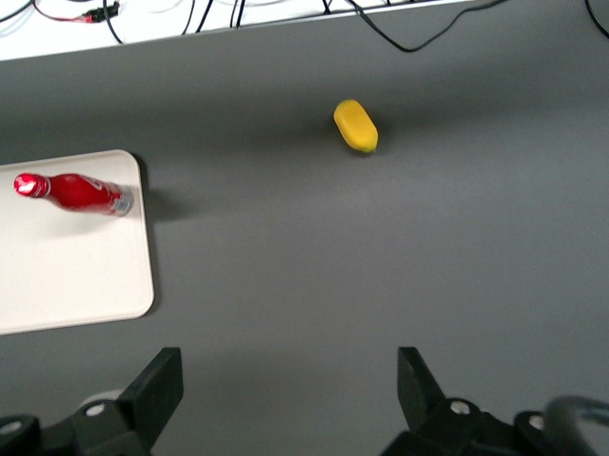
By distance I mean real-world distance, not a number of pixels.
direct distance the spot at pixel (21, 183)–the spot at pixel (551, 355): 0.762m
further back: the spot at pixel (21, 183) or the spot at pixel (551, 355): the spot at pixel (551, 355)
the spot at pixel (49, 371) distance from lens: 0.582m
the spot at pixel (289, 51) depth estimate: 0.589m
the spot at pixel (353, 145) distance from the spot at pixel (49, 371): 0.600m
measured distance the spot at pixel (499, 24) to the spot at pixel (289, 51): 0.340m
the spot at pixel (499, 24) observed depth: 0.585m
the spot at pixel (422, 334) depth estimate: 0.573m
